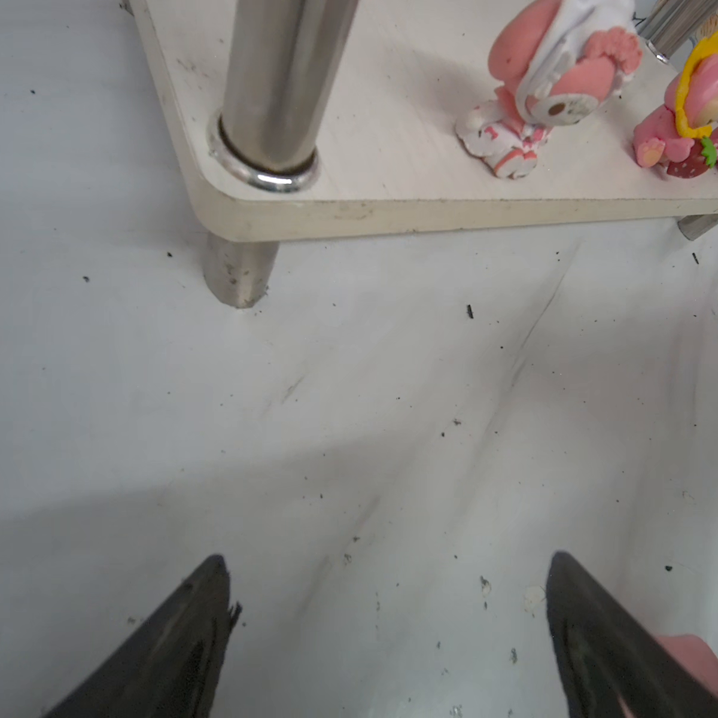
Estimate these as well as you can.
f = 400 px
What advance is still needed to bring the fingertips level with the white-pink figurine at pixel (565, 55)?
Around 8.5 cm
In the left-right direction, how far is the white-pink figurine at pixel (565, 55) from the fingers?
Right 5.5 cm
